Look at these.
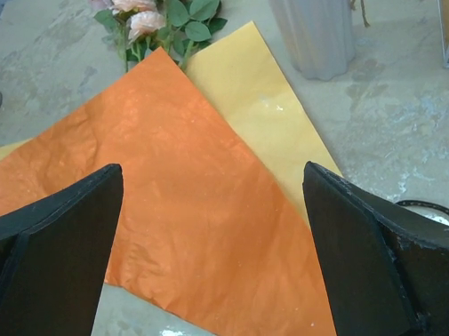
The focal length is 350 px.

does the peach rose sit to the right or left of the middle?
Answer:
left
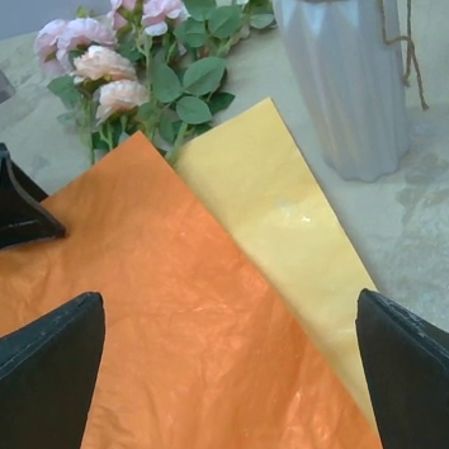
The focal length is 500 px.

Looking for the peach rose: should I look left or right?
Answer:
left
